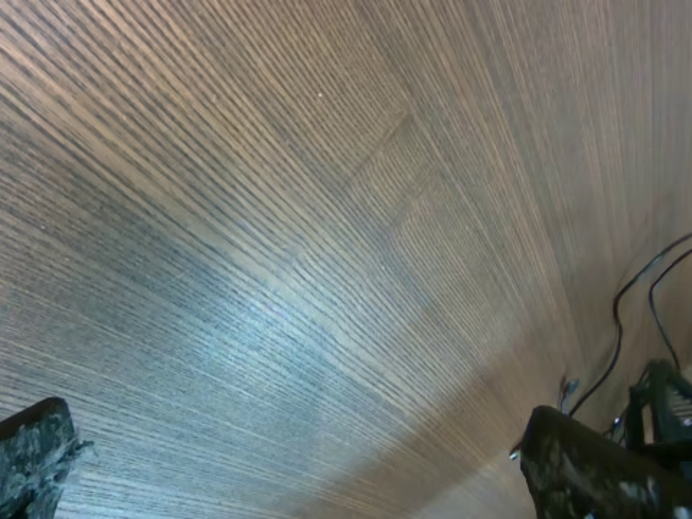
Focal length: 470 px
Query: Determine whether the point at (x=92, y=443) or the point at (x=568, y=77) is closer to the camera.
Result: The point at (x=92, y=443).
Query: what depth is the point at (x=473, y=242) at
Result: 26.7 centimeters.
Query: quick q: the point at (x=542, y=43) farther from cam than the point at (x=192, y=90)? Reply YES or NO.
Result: YES.
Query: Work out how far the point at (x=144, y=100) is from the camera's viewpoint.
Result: 12.7 centimeters.
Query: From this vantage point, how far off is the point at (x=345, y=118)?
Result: 17.7 centimeters.
